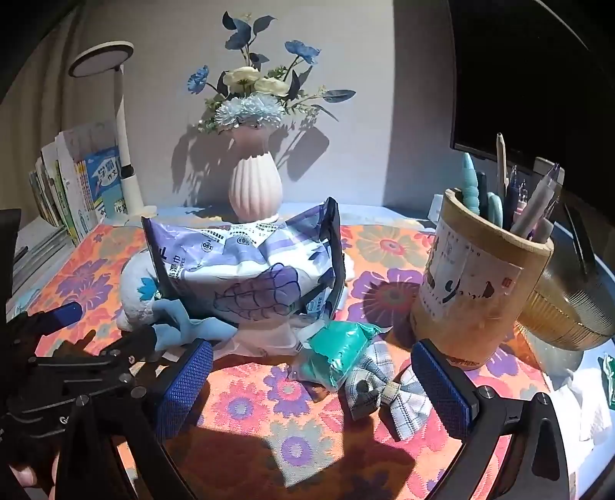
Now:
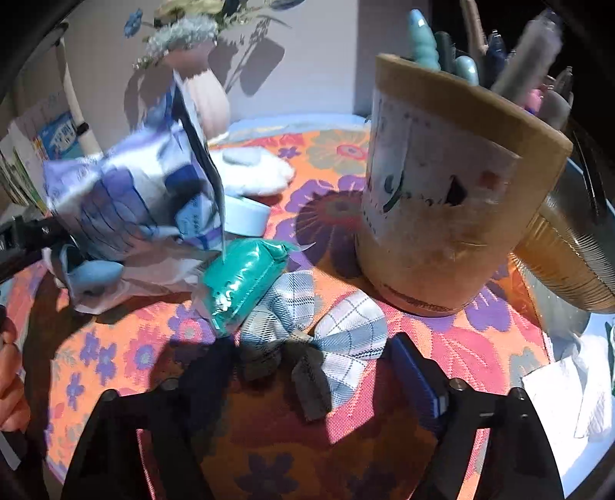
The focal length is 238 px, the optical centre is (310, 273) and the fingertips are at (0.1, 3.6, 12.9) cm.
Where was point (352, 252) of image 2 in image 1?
[409, 330]
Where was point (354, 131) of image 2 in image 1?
[390, 227]
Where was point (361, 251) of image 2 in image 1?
[417, 329]
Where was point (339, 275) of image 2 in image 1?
[402, 346]
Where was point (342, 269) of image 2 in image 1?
[403, 341]
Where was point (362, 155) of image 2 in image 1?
[400, 250]
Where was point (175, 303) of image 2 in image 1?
[268, 365]
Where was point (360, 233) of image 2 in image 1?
[418, 316]
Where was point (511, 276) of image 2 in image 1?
[516, 337]
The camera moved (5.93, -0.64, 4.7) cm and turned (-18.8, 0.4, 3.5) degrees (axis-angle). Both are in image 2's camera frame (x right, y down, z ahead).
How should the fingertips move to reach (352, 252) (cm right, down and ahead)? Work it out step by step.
In image 1: (409, 330)
Lens distortion: too large to triangulate
Estimated depth ≈ 15.5 cm
Right of the camera = (x - centre x) * depth / focal length = (352 - 310) * 15.5 / 238 = 2.7 cm
Down from the camera = (y - centre y) * depth / focal length = (252 - 273) * 15.5 / 238 = -1.4 cm
From the fingertips = (right, down, depth) - fingertips = (2.7, -1.4, 15.5) - (0.1, 3.6, 12.9) = (2.6, -5.0, 2.6) cm
Between the fingers? no
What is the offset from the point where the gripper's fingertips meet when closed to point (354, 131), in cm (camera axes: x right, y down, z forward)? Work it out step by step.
In image 1: (390, 227)
Lens distortion: large, but it mostly cancels out here
Corrected for the turn = (390, 227) rotated by (18.8, -0.4, -3.5) degrees = (393, 132)
Parallax in x = 393 - 354 = 39 px
Pixels from centre = 393 - 310 = 83 px
Depth = (focal length * move right - pixels from centre * move ahead) / parallax = (238 * 5.93 - 83 * 4.7) / 39 = (1411.34 - 390.1) / 39 = 1021.24 / 39 = 26.2 cm
Right of the camera ≈ 5.6 cm
Down from the camera ≈ -18.2 cm
From the fingertips = (right, down, depth) - fingertips = (5.6, -18.2, 26.2) - (0.1, 3.6, 12.9) = (5.5, -21.8, 13.3) cm
Between the fingers? no
